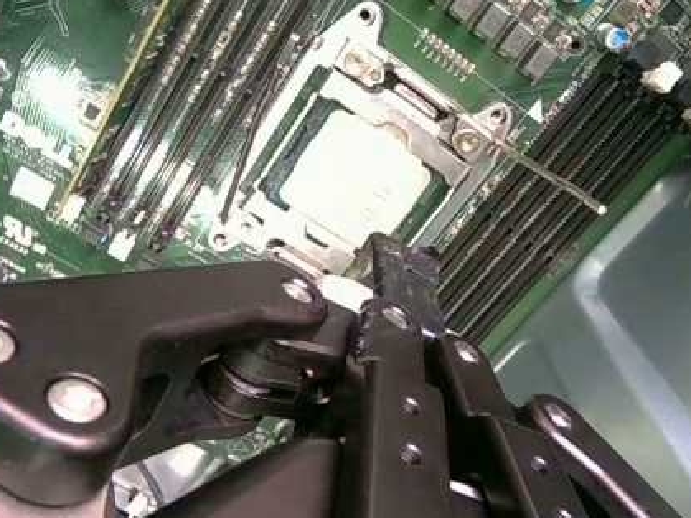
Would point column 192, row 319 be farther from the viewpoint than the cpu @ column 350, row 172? no
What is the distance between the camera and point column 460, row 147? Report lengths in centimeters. 22.8 centimeters
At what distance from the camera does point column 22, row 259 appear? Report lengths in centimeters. 25.1 centimeters
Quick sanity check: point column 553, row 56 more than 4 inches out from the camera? yes
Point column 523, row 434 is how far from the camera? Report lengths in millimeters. 98 millimeters
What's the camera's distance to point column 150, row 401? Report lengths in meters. 0.095 meters
